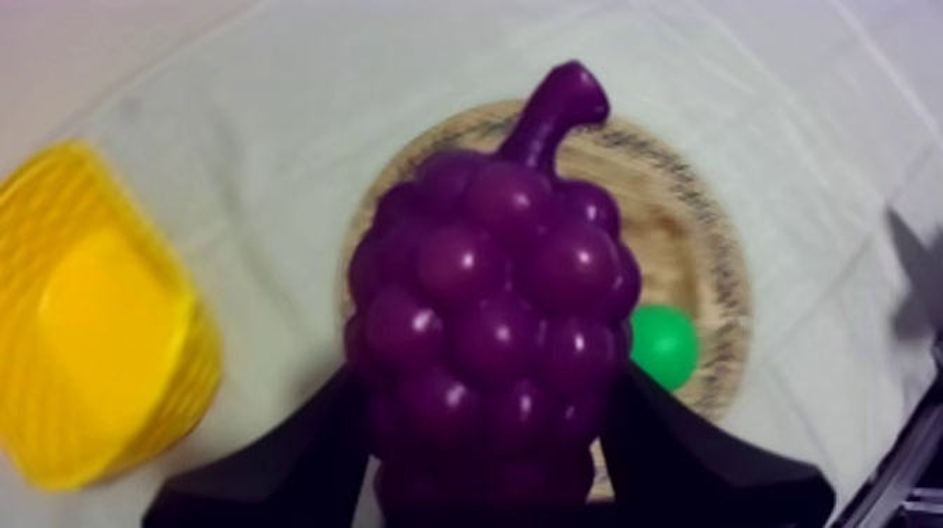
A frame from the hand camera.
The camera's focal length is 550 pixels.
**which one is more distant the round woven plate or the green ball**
The round woven plate.

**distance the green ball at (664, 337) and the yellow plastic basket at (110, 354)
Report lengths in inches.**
17.0 in.

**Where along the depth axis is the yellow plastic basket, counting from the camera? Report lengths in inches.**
14.7 in.

